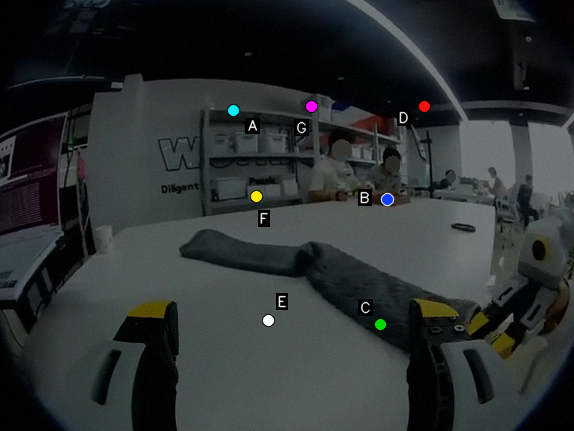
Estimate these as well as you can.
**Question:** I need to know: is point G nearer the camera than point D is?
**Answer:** Yes.

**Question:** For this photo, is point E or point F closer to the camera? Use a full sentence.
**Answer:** Of point E and point F, the camera is closer to point E.

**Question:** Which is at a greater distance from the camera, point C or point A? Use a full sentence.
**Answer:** In this photo, of point C and point A, the more distant one is point A.

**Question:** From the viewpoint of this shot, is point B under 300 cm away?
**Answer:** Yes.

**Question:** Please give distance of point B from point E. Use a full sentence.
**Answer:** Measured point to point, point B and point E are 123 cm apart.

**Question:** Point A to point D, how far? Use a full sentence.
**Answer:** The vector from point A to point D has a length of 454 cm.

